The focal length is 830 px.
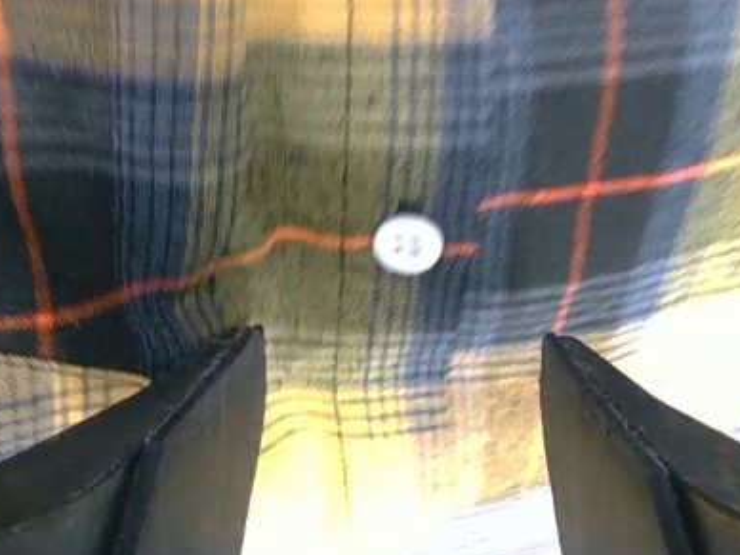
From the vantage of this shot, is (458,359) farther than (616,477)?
Yes

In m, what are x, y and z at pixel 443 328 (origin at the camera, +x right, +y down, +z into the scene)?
(0.018, 0.012, 0.195)

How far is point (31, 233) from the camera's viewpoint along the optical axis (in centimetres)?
16.2

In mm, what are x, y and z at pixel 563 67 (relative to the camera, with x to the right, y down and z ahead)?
(42, -45, 175)

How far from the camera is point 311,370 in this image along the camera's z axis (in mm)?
191

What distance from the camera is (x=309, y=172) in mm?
173

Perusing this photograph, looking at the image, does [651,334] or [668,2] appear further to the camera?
[651,334]

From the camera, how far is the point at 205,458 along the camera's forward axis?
0.109m

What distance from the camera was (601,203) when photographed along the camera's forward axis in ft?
0.637

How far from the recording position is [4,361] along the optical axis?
0.169 metres

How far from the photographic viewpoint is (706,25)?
181mm

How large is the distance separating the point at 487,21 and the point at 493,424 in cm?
10.4

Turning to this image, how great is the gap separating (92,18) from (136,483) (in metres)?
0.097

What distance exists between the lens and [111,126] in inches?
6.20

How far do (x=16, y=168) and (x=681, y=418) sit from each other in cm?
12.4

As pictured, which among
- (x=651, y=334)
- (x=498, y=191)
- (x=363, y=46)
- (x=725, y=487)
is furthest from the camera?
(x=651, y=334)

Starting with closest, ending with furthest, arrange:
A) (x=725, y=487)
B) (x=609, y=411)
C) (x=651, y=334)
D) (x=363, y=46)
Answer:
(x=725, y=487) < (x=609, y=411) < (x=363, y=46) < (x=651, y=334)

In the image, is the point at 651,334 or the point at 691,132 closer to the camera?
the point at 691,132

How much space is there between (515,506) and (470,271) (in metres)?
0.098

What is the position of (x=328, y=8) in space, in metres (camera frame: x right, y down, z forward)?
(-0.008, -0.052, 0.157)

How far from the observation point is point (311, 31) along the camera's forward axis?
0.521ft

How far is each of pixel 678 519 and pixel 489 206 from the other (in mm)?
117
